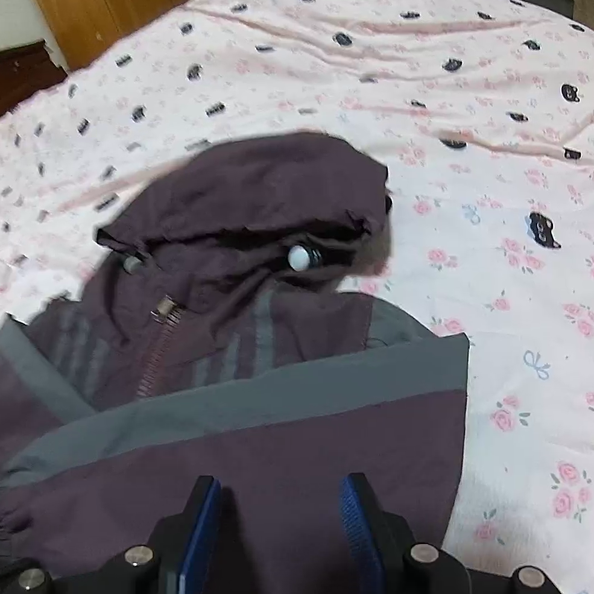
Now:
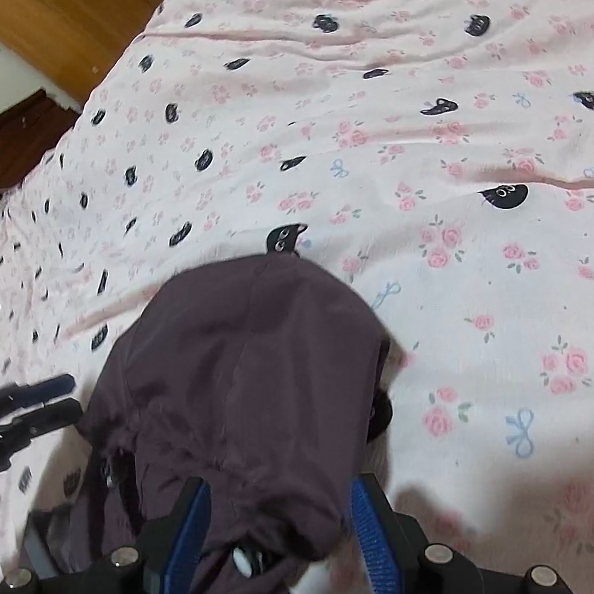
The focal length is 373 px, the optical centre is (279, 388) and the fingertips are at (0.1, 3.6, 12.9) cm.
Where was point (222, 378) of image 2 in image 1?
[271, 180]
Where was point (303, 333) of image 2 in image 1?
[339, 162]
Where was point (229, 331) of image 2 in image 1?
[276, 159]
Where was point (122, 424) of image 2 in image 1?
[150, 228]
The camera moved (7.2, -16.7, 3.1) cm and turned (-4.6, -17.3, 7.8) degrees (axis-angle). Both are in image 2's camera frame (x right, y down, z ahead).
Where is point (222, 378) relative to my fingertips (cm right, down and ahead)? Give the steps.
In image 1: (271, 180)
Lens distortion: too large to triangulate
Estimated depth ~ 19.1 cm
Right of the camera = (x - centre x) * depth / focal length = (222 - 279) * 19.1 / 373 = -2.9 cm
Down from the camera = (y - centre y) * depth / focal length = (378 - 388) * 19.1 / 373 = -0.5 cm
Offset = (right, down, depth) - fingertips = (-2.9, -0.5, 19.1) - (0.1, 3.6, 12.9) = (-3.0, -4.1, 6.2) cm
Is that point where the fingertips would close? no
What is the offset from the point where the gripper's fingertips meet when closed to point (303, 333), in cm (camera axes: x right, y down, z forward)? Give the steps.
In image 1: (339, 162)
Lens distortion: too large to triangulate
Estimated depth ~ 16.6 cm
Right of the camera = (x - centre x) * depth / focal length = (303 - 279) * 16.6 / 373 = 1.1 cm
Down from the camera = (y - centre y) * depth / focal length = (333 - 388) * 16.6 / 373 = -2.4 cm
Offset = (right, down, depth) - fingertips = (1.1, -2.4, 16.6) - (0.1, 3.6, 12.9) = (1.0, -6.0, 3.7) cm
Is that point where the fingertips would close? no
